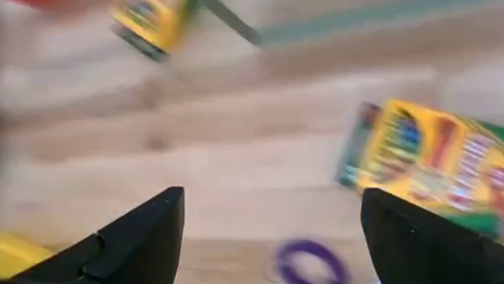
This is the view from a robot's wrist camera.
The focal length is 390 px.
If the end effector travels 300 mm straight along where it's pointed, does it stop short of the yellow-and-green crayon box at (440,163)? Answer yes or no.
No.
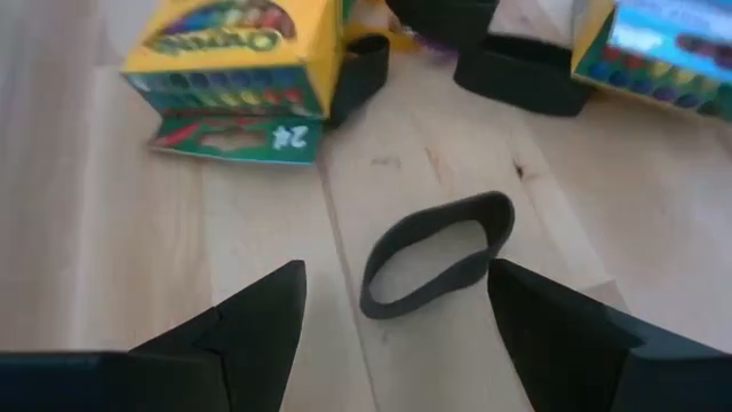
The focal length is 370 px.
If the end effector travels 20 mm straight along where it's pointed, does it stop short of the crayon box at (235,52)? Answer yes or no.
Yes.
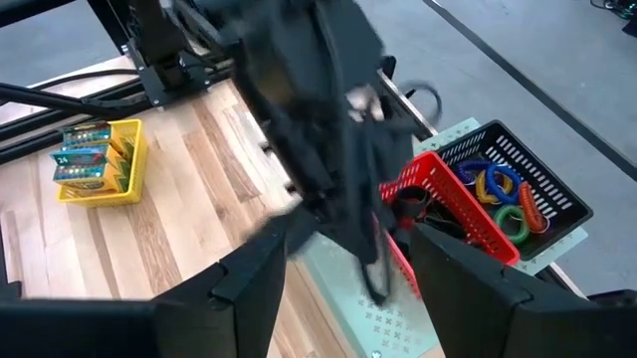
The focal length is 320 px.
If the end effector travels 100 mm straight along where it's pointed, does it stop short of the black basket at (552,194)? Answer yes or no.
Yes.
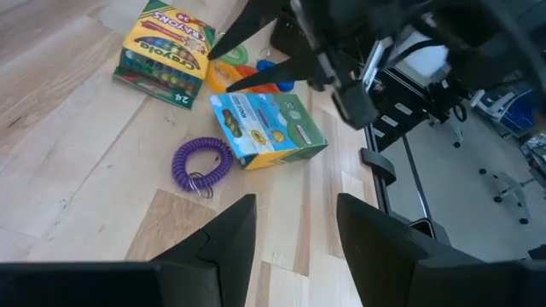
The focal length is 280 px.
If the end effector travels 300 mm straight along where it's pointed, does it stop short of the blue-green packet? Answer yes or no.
No.
